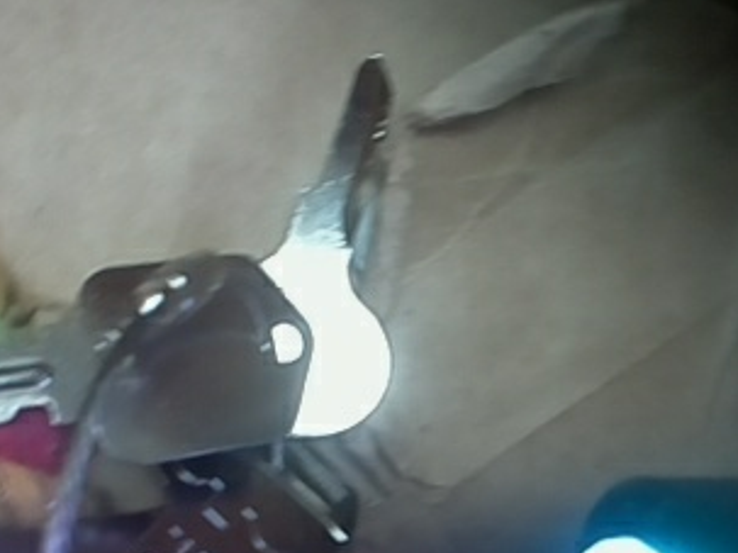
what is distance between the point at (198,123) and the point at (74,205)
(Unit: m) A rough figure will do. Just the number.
0.02
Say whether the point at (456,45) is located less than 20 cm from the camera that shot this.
Yes
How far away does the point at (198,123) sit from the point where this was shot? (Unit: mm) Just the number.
99
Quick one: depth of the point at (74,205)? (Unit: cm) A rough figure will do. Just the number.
9
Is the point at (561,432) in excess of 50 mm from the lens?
Yes
